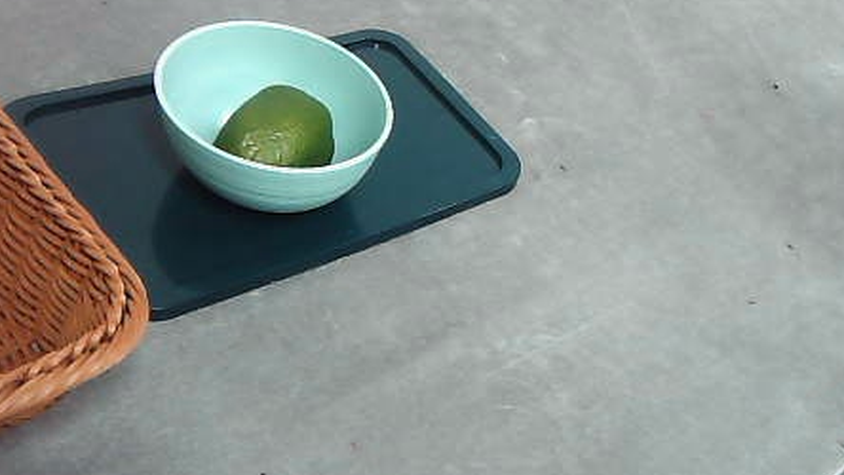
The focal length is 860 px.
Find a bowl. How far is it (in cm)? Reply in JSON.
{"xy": [219, 63], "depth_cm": 49.1}
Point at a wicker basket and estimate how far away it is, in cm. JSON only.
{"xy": [0, 301], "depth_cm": 39.0}
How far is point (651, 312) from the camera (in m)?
0.52
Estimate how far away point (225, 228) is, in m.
0.47
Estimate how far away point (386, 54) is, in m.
0.61
